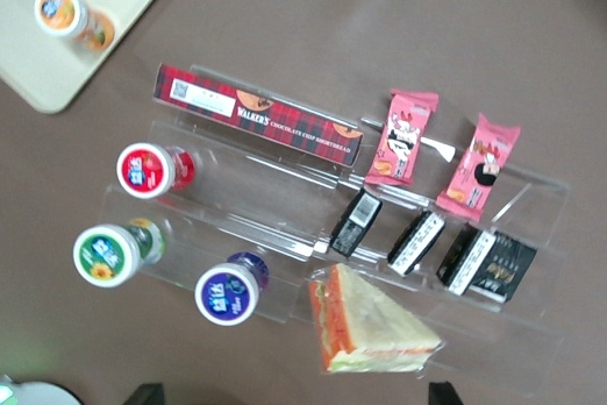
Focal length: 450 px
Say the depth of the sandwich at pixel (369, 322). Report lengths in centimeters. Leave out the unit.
41.2
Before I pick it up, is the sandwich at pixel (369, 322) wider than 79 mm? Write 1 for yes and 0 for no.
1
